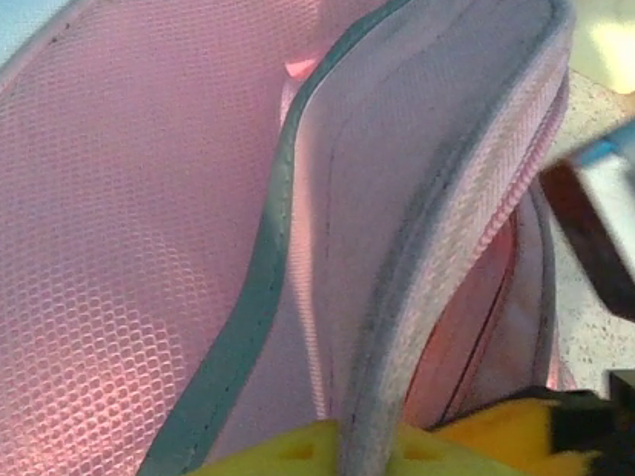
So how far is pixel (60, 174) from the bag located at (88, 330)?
around 0.043 m
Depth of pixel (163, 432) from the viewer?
around 0.148 m
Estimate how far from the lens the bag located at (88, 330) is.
around 0.147 m
